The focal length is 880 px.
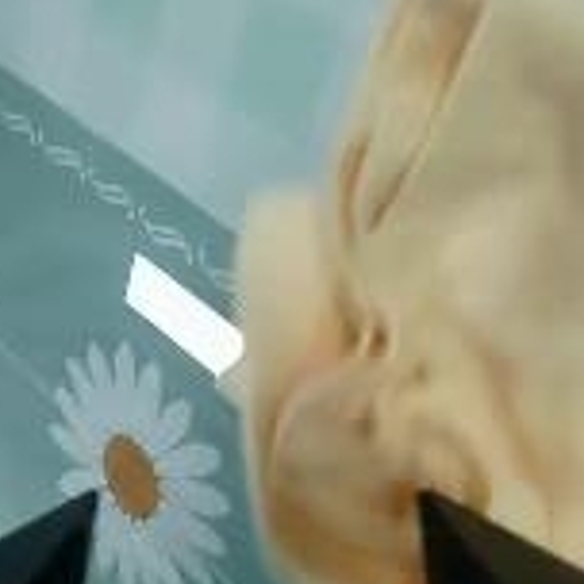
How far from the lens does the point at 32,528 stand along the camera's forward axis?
165 mm

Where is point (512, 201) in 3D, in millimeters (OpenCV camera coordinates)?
(59, -24, 241)

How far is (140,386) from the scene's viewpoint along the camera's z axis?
1.205 ft

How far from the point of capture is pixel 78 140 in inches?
14.75

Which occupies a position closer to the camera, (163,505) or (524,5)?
(524,5)

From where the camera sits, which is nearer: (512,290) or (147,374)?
(512,290)

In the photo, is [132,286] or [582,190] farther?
[132,286]

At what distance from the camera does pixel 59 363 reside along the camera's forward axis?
0.405 metres

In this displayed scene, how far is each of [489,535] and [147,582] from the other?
0.852 ft

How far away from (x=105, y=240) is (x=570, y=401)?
0.684ft

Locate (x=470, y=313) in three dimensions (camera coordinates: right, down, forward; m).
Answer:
(0.050, 0.006, 0.252)

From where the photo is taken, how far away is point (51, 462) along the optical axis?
422 mm

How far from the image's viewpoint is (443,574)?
0.583ft

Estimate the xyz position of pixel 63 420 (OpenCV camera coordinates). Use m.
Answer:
(-0.108, 0.061, 0.409)

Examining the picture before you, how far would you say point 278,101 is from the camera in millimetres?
296

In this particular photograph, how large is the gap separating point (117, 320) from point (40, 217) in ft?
0.226

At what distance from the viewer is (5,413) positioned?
0.444m

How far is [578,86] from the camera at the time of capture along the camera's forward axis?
0.225 metres

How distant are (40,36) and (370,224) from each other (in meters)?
0.194

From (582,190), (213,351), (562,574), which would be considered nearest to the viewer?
(562,574)

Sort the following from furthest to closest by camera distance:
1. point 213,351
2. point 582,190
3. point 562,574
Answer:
point 213,351, point 582,190, point 562,574

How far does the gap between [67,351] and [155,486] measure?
7.7cm

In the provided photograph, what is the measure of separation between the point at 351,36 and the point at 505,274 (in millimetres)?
87
